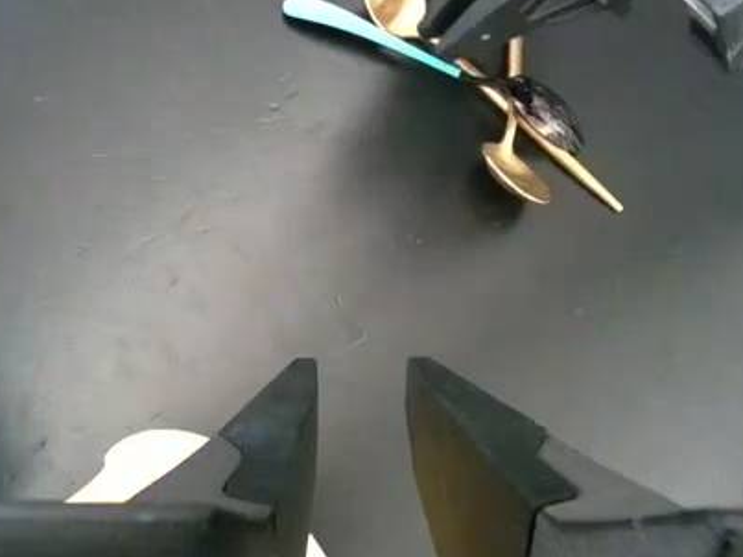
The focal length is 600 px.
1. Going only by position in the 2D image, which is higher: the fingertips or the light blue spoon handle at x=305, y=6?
the light blue spoon handle at x=305, y=6
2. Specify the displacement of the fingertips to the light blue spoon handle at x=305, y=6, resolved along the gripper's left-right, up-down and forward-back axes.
left: 0.010 m, up: 0.082 m and forward: 0.233 m
